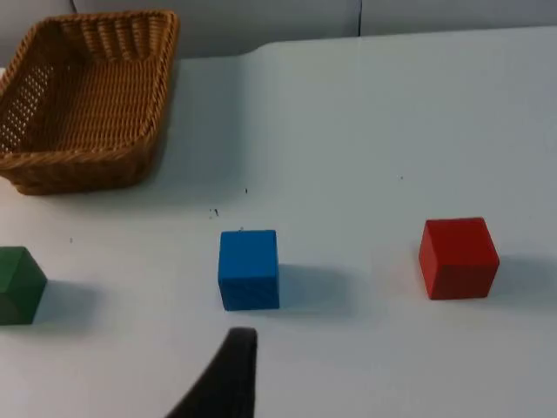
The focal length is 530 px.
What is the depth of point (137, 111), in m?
0.661
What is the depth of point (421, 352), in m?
0.430
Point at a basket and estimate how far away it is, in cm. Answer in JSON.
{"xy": [83, 83], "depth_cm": 71.1}
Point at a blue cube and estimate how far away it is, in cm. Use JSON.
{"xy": [248, 259], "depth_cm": 44.1}
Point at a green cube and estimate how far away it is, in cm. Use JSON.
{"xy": [22, 276], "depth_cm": 45.9}
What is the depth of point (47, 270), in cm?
51.3
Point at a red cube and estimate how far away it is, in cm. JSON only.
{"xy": [459, 259], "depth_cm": 42.7}
